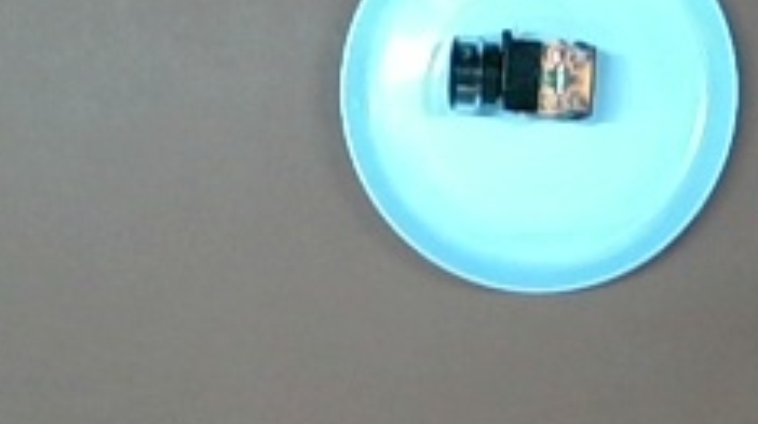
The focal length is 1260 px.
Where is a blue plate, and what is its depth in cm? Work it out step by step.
Location: (516, 202)
Endpoints: (341, 92), (736, 92)
Size in pixels = 736 - 341 = 395 px
Real size ≈ 18.6 cm
Distance from the camera = focal length · real size / size in pixels = 1260 · 18.6 / 395 = 59.3 cm
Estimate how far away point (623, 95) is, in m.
0.60
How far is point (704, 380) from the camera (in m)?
0.63
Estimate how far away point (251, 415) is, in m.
0.63
